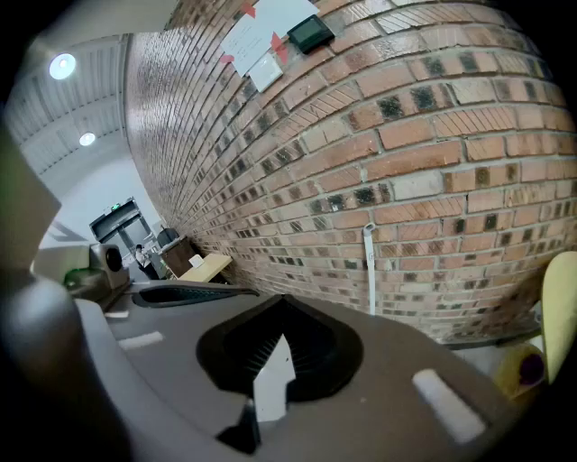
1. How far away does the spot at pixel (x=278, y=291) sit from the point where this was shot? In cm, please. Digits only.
96.8
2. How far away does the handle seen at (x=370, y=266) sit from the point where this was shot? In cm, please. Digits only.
39.4
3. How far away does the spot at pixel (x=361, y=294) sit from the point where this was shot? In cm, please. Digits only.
51.3
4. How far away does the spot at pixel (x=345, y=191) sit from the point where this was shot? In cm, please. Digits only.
34.4
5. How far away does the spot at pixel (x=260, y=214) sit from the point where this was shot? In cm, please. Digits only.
59.4
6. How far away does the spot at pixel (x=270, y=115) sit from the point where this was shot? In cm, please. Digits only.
32.5
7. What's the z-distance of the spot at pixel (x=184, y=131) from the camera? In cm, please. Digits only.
56.1
